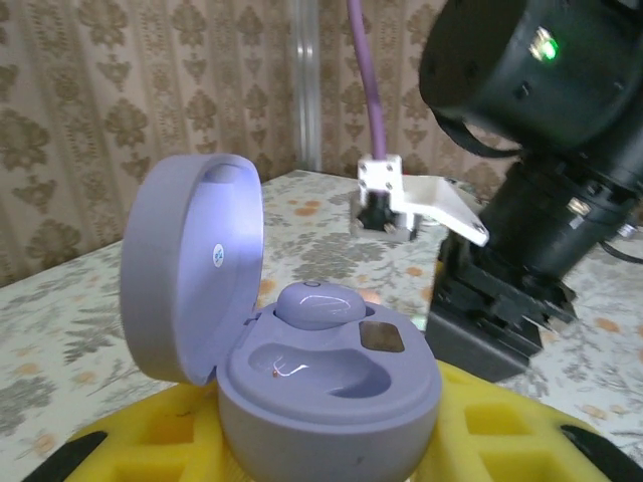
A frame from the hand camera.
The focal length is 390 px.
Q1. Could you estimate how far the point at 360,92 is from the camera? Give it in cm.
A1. 82.6 centimeters.

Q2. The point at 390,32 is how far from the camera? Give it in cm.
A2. 74.7 centimeters.

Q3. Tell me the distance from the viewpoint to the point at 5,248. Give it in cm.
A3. 47.2 centimeters.

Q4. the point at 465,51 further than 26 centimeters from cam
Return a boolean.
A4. False

